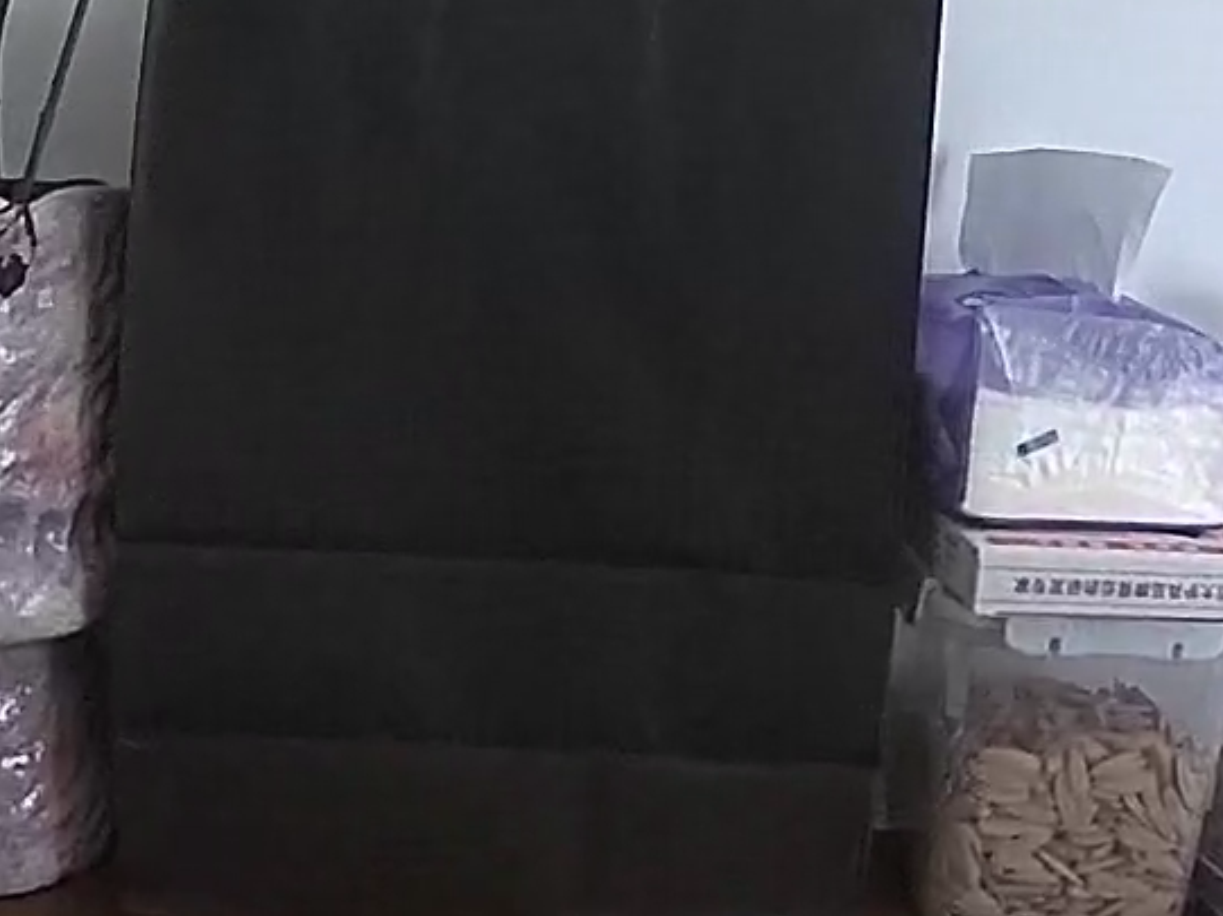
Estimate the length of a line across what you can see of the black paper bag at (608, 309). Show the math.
Actual size ≈ 24.7 cm
Edges: (130, 278), (913, 329)
Size in pixels = √((913 - 130)² + (329 - 278)²) = 785 px
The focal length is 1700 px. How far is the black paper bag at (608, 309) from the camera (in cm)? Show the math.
Distance from the camera = focal length · actual size / size in pixels = 1700 · 24.7 / 785 = 53.5 cm
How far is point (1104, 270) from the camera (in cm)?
51.7
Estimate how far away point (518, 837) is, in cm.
55.3
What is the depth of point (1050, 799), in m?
0.565
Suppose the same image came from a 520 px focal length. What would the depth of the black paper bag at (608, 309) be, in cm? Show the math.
Distance from the camera = focal length · actual size / size in pixels = 520 · 24.7 / 785 = 16.4 cm
